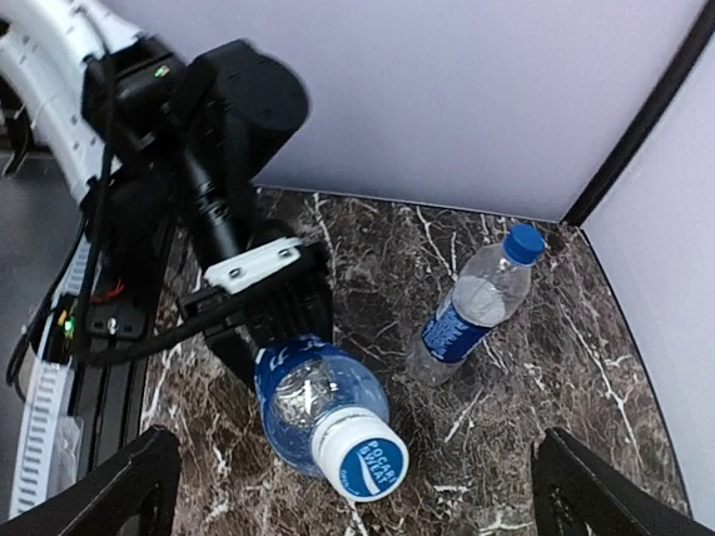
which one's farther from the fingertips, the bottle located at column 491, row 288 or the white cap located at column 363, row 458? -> The bottle.
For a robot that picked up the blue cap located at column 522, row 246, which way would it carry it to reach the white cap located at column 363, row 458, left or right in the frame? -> Left.
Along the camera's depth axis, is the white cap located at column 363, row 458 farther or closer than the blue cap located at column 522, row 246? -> Closer.
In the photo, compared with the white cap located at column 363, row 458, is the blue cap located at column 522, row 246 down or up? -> Up.
